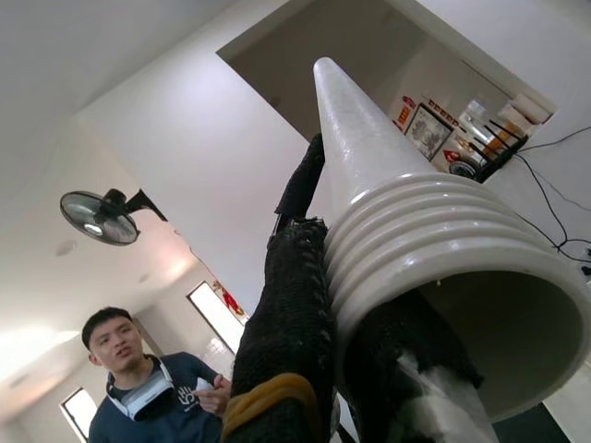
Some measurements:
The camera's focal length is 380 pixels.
In camera coordinates, the surface at (237, 387) has a depth of 64 millimetres.
Between the surface at (131, 409) and the surface at (396, 204), the one closer to the camera is the surface at (396, 204).
The distance between the camera and the surface at (134, 343) comes out to 1189 millimetres.
The range from the camera to the surface at (548, 262) is 62 millimetres.
The distance from the camera to the surface at (342, 278) is 66 millimetres.
In this image, the depth of the surface at (517, 233) is roughly 63 millimetres.
